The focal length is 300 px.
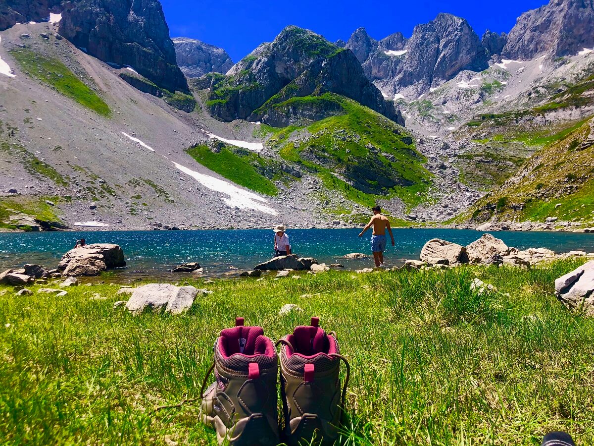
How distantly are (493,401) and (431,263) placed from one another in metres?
18.2

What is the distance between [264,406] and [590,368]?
3850 millimetres

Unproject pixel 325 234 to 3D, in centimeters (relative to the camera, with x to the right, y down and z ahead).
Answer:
(758, 297, 7906)

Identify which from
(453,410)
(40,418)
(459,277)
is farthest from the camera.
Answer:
(459,277)

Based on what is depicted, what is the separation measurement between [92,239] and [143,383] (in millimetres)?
65135

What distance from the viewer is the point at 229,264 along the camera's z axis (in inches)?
1185

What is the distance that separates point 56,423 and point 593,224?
3288 inches

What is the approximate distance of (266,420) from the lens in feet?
9.14

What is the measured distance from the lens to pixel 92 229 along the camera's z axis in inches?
3091

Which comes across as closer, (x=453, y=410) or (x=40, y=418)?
(x=40, y=418)

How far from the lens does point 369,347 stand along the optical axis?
469 cm

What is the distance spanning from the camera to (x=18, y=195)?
79.6 m

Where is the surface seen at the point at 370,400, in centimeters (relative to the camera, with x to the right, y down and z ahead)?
(80, 192, 322)

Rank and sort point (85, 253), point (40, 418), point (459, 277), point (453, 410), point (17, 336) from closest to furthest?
1. point (40, 418)
2. point (453, 410)
3. point (17, 336)
4. point (459, 277)
5. point (85, 253)

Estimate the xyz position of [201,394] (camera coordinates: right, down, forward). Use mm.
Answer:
(-1048, 1877, 3250)

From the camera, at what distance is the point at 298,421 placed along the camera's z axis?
277 centimetres

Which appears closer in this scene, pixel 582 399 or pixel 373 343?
pixel 582 399

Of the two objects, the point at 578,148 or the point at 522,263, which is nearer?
the point at 522,263

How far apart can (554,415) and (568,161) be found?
103 m

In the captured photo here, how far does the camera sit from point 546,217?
233 ft

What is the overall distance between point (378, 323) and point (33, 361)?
17.8ft

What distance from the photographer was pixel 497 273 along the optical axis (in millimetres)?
11609

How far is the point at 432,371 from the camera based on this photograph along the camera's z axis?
375cm
